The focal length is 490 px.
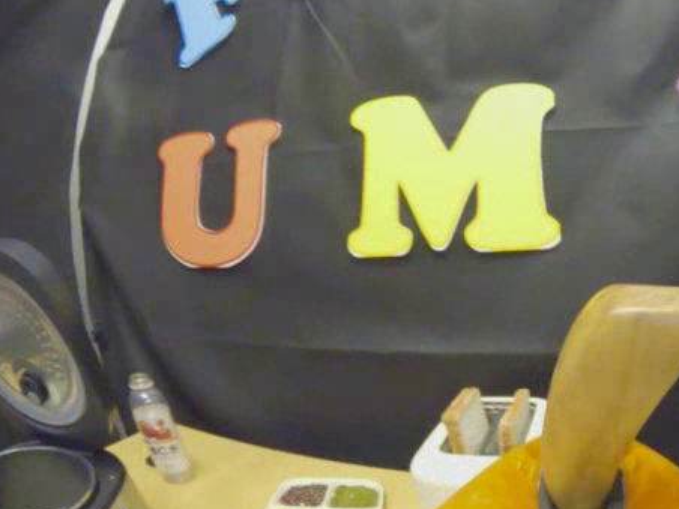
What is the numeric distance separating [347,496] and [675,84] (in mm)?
851

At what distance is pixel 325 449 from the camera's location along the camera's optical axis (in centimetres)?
82.6

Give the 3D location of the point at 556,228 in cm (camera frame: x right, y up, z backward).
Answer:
(31.6, 4.3, -65.3)

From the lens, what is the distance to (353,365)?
0.794 meters

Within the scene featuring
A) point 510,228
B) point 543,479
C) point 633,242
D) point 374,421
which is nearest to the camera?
point 543,479

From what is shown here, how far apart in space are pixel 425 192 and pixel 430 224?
5.8cm

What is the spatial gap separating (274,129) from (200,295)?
0.355 meters

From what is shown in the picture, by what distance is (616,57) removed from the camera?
2.028 feet

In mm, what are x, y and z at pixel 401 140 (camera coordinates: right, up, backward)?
(95, 213, -784)

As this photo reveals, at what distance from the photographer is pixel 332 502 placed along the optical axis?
23.36 inches

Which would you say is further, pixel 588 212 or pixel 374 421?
pixel 374 421

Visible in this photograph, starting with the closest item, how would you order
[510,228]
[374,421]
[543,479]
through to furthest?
[543,479]
[510,228]
[374,421]

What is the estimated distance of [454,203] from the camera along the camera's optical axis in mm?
735

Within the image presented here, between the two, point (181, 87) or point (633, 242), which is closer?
point (633, 242)

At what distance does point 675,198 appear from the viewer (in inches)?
21.93

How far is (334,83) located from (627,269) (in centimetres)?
62.2

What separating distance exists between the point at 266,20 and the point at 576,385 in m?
0.981

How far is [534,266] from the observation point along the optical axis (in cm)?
66.7

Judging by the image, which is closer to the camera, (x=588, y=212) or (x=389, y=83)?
(x=588, y=212)

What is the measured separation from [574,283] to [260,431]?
0.646 m

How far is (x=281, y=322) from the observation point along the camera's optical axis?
844 millimetres

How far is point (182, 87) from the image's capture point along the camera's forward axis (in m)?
0.907

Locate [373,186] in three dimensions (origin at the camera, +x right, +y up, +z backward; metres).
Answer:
(0.053, 0.125, -0.800)
